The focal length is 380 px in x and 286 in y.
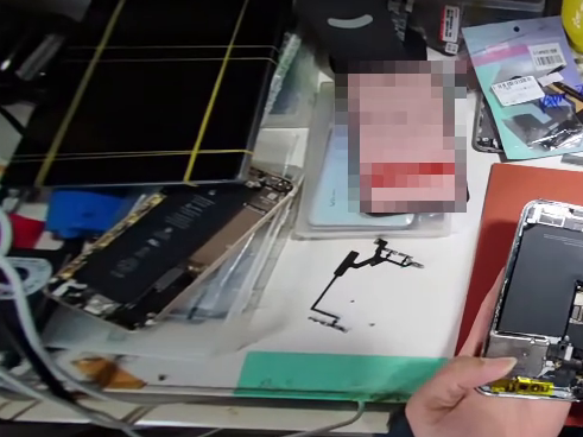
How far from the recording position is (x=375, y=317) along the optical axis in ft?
1.00

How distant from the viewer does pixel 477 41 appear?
0.32 meters

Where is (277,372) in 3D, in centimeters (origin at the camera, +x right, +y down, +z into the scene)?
(-1.3, 14.4, 32.6)

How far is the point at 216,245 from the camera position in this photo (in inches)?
13.71

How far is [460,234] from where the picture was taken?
0.964 ft

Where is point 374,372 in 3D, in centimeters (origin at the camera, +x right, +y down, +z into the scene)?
(4.5, 14.6, 29.3)

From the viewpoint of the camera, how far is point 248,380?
0.33m

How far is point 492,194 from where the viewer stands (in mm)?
290

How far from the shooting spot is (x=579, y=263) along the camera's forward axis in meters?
0.19

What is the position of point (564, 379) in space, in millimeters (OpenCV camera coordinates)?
(139, 134, 190)

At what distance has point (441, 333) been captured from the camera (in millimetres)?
276

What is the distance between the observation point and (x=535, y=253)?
202 mm
